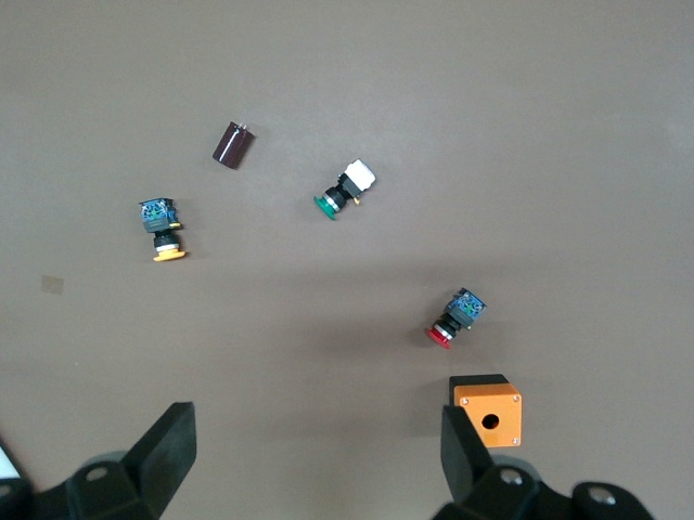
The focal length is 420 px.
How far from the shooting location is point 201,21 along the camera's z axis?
1.701ft

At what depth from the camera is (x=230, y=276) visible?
567mm

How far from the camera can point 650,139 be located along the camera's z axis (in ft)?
1.74

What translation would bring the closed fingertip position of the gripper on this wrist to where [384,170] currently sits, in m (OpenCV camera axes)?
(0.055, -0.177, 0.378)

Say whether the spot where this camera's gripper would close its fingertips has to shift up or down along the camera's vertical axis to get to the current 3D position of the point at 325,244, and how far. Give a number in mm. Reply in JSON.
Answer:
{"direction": "up", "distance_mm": 83}

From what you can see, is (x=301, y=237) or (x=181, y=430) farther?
(x=301, y=237)

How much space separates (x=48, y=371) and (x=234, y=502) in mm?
329

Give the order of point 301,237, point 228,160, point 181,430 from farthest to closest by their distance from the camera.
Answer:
point 301,237
point 228,160
point 181,430

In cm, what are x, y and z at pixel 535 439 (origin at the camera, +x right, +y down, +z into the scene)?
(26.5, 25.4, 59.4)

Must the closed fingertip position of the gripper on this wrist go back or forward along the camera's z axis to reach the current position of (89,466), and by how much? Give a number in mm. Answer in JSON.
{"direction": "back", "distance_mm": 43}

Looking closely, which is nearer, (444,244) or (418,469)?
(444,244)

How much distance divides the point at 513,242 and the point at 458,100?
197mm

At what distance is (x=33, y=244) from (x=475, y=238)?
59.7 cm

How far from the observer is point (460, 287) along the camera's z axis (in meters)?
0.56

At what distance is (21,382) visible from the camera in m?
0.60

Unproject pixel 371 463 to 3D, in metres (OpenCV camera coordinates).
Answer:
(0.031, 0.292, 0.605)

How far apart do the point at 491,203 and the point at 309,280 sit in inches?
10.25

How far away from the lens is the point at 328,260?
56.2cm

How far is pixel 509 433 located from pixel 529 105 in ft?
1.37

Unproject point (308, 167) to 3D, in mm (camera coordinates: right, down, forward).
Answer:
(-53, -122, 543)

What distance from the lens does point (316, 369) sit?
0.58 m

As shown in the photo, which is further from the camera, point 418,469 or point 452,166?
point 418,469

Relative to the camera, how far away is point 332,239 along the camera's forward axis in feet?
1.83

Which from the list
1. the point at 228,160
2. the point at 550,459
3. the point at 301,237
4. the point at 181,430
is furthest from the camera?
the point at 550,459

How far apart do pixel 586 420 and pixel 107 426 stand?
686 mm

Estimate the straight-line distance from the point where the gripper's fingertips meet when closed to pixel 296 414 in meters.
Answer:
0.46

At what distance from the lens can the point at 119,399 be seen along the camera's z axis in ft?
1.96
